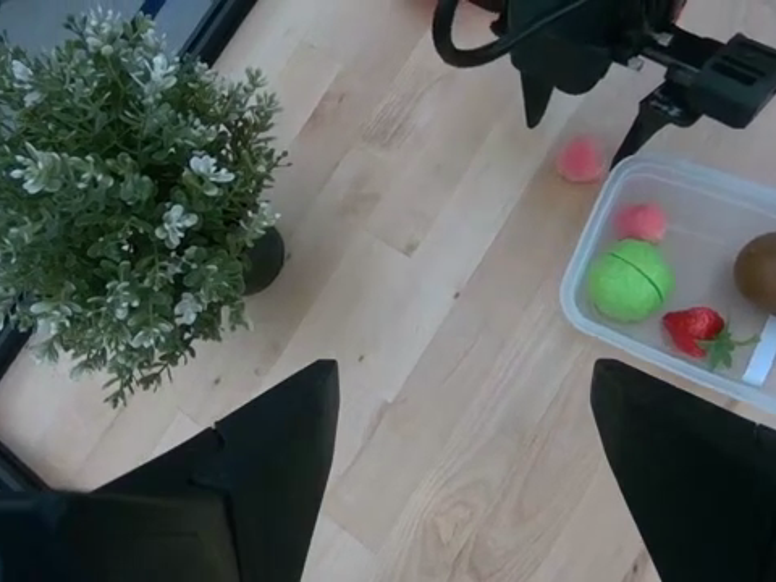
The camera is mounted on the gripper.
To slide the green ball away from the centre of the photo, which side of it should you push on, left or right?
left

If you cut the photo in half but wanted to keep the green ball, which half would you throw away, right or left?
left

